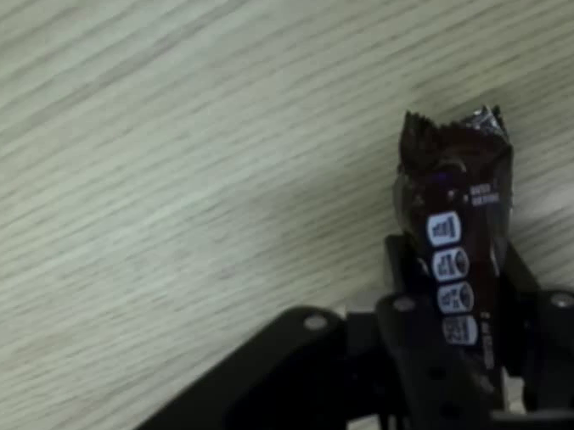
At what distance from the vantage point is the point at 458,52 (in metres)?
0.163

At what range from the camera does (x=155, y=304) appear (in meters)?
0.189

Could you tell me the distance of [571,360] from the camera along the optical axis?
0.099m

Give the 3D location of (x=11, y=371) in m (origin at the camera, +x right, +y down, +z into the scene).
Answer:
(-0.084, 0.048, 0.198)

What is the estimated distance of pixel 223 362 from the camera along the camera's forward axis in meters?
0.110

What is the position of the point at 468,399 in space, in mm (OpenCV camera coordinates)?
(26, 27, 87)

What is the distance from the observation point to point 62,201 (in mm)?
184

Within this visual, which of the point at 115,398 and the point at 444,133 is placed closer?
the point at 444,133

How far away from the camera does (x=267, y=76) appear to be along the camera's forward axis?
6.68 inches

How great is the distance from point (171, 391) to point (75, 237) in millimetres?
55

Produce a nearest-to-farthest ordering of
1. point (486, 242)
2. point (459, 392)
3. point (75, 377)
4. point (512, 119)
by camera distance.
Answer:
point (459, 392) < point (486, 242) < point (512, 119) < point (75, 377)

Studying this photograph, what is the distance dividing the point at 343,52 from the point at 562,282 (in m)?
0.092

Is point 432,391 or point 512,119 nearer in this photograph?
point 432,391

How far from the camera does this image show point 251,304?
0.610 ft

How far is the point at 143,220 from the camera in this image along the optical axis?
18.3cm

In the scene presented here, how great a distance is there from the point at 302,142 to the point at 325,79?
1.9 centimetres

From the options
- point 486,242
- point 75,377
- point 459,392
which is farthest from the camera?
point 75,377

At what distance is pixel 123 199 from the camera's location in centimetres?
18.2

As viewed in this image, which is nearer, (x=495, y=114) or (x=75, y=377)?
(x=495, y=114)

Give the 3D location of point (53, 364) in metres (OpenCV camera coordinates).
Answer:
(-0.071, 0.046, 0.196)

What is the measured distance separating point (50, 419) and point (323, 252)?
4.01 inches

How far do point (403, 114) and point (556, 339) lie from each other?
3.14 inches

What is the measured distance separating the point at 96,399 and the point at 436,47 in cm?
14.6
